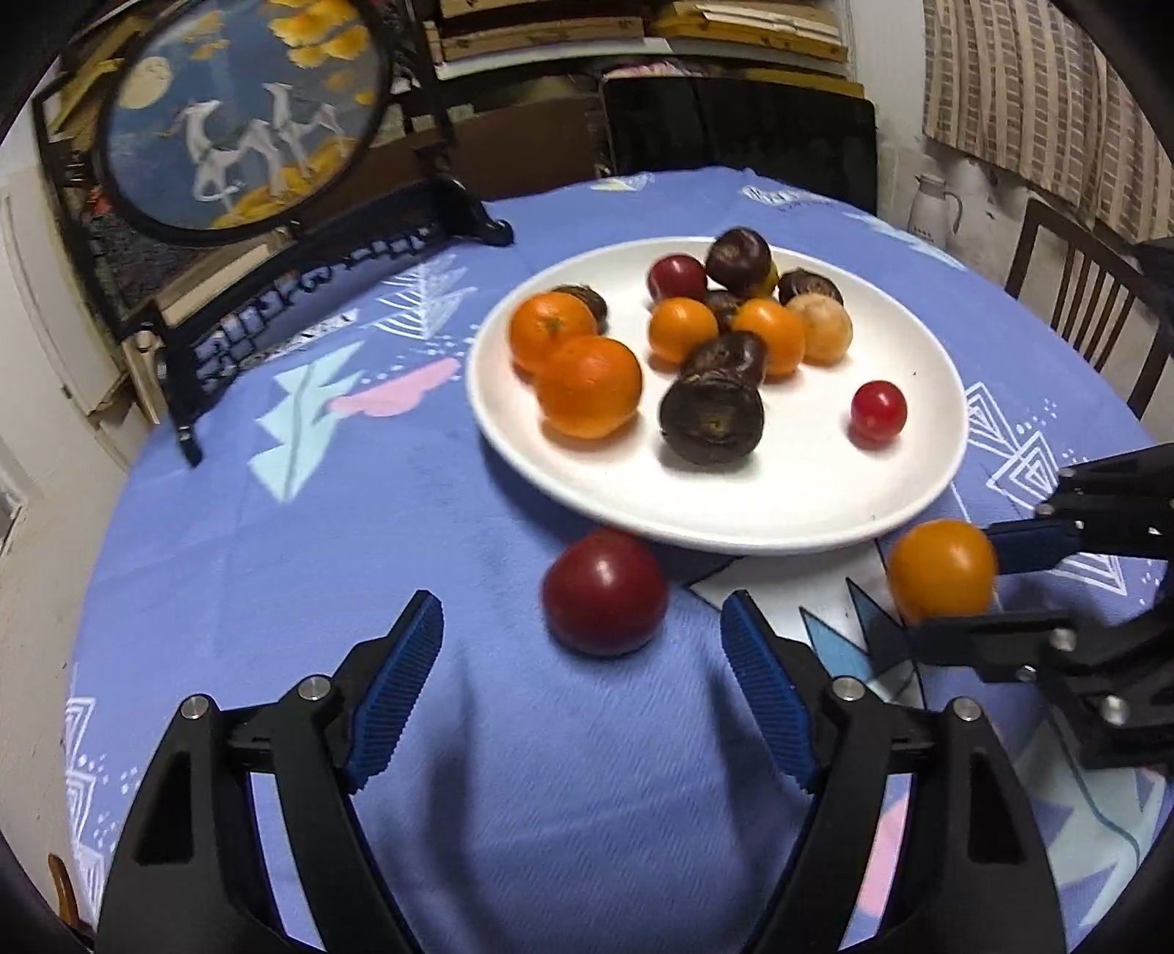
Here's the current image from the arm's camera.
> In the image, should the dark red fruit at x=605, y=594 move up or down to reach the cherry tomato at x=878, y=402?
Up
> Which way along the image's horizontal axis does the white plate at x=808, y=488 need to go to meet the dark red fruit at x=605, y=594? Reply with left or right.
Left
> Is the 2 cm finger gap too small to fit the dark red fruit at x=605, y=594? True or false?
True
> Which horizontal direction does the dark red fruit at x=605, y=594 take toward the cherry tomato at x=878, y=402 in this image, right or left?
Right
